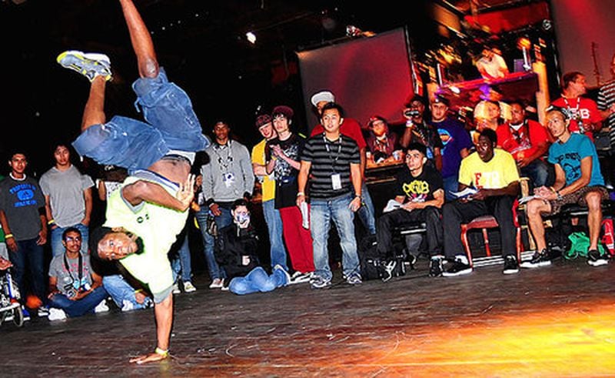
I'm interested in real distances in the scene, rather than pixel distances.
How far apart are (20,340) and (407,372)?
14.1 feet

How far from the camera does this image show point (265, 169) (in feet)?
24.3

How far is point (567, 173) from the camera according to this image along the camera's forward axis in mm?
6316

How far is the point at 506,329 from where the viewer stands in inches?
142

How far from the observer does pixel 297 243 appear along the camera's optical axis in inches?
293

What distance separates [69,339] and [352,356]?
314 cm

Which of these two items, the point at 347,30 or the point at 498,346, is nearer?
the point at 498,346

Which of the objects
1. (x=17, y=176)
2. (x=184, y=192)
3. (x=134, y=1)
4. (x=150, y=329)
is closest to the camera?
(x=184, y=192)

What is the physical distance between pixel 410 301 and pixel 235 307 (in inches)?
69.1

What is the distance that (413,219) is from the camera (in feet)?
22.1

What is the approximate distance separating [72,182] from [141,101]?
13.8 feet

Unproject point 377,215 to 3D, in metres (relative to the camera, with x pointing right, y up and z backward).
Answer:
(0.93, -0.35, -8.71)

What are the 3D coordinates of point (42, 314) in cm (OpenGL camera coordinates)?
(-320, -152, -786)

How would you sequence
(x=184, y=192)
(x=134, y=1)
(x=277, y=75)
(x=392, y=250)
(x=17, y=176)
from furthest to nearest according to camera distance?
(x=277, y=75) → (x=134, y=1) → (x=17, y=176) → (x=392, y=250) → (x=184, y=192)

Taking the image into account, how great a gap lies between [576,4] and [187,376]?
8374 millimetres

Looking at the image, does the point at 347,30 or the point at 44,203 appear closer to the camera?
the point at 44,203

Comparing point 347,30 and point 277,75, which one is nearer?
point 347,30

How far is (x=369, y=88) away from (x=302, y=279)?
4.48m

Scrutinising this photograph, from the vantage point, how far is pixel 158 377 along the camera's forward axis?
363cm

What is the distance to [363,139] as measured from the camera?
7441 millimetres

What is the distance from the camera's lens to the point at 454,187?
7.30m

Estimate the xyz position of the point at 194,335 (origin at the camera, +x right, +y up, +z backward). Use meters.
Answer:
(-0.84, -1.08, -4.82)

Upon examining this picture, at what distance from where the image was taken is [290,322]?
4742 mm
